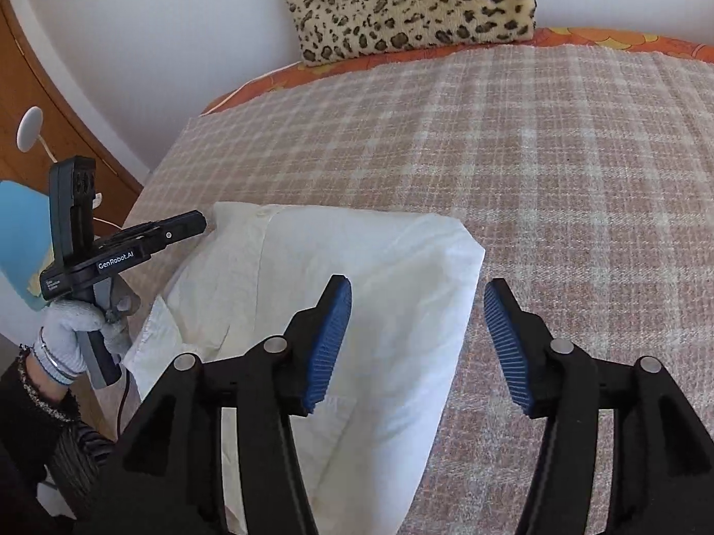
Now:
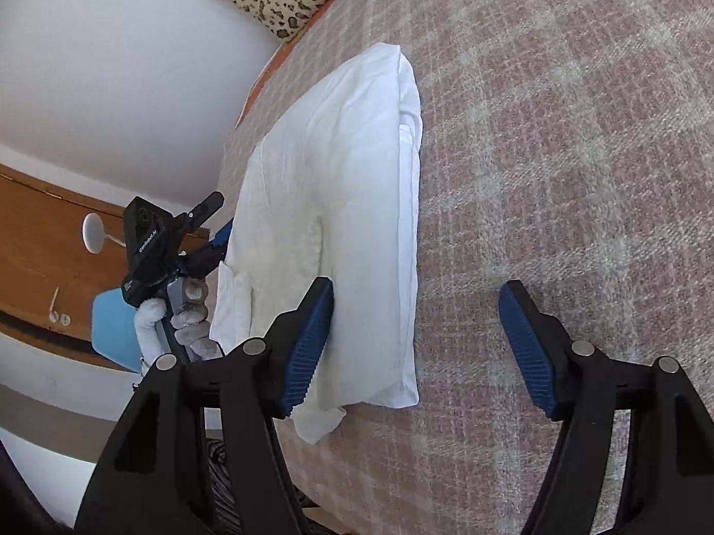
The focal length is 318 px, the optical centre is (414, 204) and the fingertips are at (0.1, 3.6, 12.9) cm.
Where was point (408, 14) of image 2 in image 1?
[472, 166]
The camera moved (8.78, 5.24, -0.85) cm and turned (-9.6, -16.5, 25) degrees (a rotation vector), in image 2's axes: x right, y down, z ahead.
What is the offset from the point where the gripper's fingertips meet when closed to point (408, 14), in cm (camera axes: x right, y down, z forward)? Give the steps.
Same point in image 1: (472, 166)
Lens distortion: large, but it mostly cancels out here
With the camera's turn undone = (472, 166) rotated by (9.6, 16.5, -25) degrees = (539, 60)
Parallax in x = 539 - 408 = 131 px
Pixels from centre = 539 - 414 = 125 px
Depth = (focal length * move right - pixels from centre * move ahead) / parallax = (318 * 8.78 - 125 * (-0.85)) / 131 = (2792.04 - (-106.25)) / 131 = 2898.29 / 131 = 22.1 cm
Right of the camera ≈ -0.5 cm
Down from the camera ≈ -15.2 cm
From the fingertips = (right, down, depth) - fingertips = (-0.5, -15.2, 22.1) - (0.1, 3.6, 12.9) = (-0.6, -18.8, 9.2) cm
Between the fingers? no
